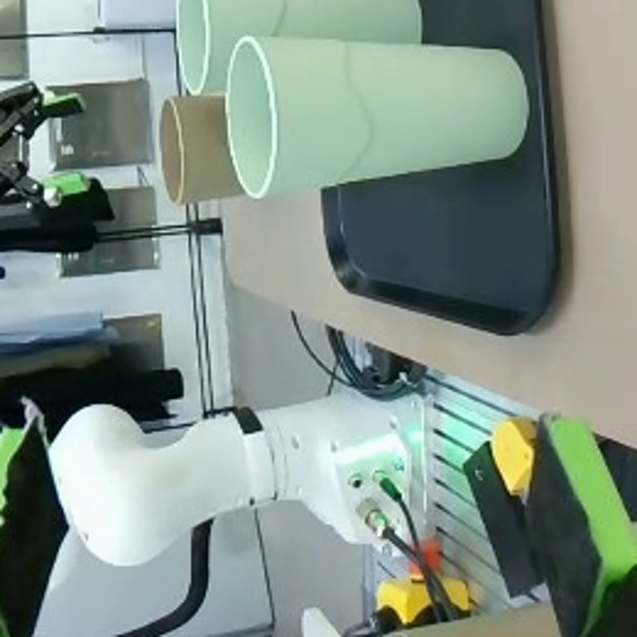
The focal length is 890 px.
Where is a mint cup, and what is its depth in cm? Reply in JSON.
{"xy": [322, 111], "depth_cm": 44.4}
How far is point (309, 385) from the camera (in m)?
3.438
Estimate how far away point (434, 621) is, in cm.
87.6
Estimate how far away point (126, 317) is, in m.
4.251
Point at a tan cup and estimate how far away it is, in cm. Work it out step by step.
Position in the image: (197, 153)
Edges: (185, 97), (205, 200)
Size in the image = sqrt((205 - 185)^2 + (200 - 97)^2) = 105 px
True size ≈ 8.0 cm
Depth = focal length * true size / size in the image = 890 * 8.0 / 105 = 67.8 cm
